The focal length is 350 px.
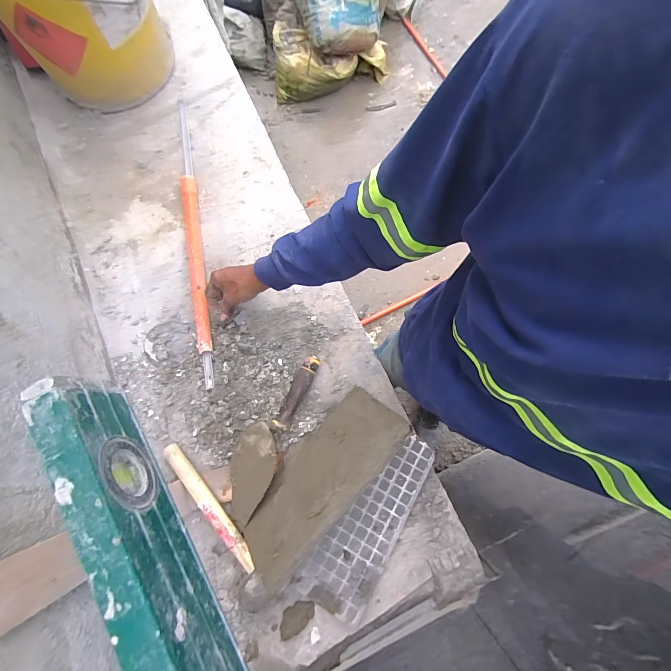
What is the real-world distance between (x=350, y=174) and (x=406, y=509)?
4.682 feet

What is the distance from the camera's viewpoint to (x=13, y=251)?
0.53 m

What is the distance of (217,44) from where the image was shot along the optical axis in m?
0.82

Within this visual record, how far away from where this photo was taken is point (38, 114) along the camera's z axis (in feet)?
2.58

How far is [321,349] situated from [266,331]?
0.11 m

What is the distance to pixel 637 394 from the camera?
0.612ft

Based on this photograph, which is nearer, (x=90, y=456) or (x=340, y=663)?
(x=90, y=456)

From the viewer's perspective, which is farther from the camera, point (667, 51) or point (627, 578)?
point (627, 578)

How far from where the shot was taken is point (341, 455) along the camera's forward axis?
56.0 centimetres

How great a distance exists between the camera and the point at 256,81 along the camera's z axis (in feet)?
5.43

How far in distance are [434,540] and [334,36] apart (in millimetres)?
1741

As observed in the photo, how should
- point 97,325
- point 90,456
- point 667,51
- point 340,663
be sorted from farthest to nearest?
1. point 97,325
2. point 340,663
3. point 90,456
4. point 667,51

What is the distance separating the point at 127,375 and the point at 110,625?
1.875 ft

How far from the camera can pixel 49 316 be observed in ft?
1.80

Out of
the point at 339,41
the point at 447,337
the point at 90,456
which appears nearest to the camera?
the point at 90,456

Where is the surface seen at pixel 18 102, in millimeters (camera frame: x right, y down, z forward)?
(-675, -494, 749)

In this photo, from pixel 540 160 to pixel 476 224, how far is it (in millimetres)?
59

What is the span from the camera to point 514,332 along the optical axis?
24.0 centimetres

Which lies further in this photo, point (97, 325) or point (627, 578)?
point (97, 325)

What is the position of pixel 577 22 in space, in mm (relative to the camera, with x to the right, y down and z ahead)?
(97, -125, 141)

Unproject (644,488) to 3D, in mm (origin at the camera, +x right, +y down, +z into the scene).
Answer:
(247, 122, 282)

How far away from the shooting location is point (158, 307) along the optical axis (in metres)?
0.70

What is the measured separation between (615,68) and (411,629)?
701 mm
